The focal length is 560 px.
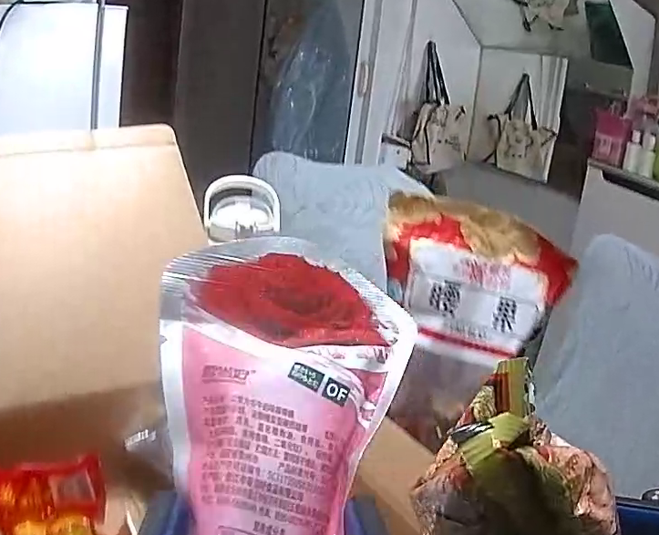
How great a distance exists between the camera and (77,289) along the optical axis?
1.306ft

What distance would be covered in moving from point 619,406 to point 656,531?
26.24 inches

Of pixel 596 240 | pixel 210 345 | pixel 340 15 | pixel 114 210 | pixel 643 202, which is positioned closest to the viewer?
pixel 210 345

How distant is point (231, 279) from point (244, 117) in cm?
327.0

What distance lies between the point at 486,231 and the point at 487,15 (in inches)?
87.28

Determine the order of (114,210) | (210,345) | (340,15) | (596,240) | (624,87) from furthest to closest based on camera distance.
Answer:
(340,15), (624,87), (596,240), (114,210), (210,345)

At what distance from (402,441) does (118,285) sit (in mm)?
246

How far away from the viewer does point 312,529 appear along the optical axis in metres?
0.112

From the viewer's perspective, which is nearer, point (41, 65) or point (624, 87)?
point (41, 65)

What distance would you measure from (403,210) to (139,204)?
225mm

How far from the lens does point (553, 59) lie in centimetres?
255.4

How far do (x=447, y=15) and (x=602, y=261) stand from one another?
5.705ft

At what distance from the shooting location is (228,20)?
128.37 inches

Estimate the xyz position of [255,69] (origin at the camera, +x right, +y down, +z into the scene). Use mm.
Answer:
(-400, -1172, 3134)

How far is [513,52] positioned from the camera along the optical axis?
7.942 feet

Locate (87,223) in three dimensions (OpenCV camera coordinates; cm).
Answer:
(-19.6, -4.1, 43.0)

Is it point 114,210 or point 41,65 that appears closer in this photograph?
point 114,210

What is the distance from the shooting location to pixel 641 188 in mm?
1603

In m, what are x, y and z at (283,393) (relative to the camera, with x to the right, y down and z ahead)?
(-0.011, 0.030, 0.130)

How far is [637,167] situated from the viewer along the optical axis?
5.309 feet

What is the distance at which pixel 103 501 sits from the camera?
1.074 ft

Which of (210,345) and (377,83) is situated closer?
(210,345)

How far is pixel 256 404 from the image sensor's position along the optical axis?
0.126 metres
